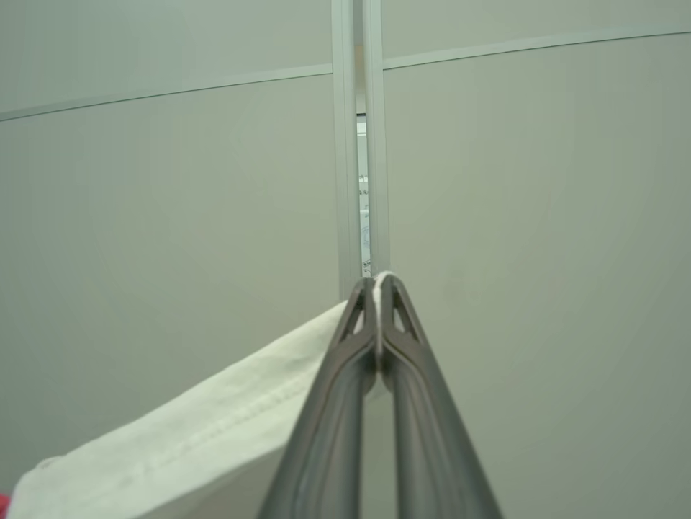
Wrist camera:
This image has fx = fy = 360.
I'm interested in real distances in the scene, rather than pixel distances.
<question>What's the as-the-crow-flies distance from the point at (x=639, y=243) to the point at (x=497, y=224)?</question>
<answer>7.9 inches.</answer>
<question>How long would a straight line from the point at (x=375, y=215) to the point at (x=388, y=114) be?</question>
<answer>6.2 inches.</answer>
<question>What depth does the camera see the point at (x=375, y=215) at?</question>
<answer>21.5 inches.</answer>
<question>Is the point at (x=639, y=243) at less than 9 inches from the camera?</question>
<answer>No.</answer>
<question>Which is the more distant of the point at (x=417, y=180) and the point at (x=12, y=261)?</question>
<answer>The point at (x=12, y=261).</answer>
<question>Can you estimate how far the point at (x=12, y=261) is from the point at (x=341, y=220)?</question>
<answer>23.9 inches.</answer>
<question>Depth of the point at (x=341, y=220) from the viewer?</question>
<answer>21.7 inches.</answer>
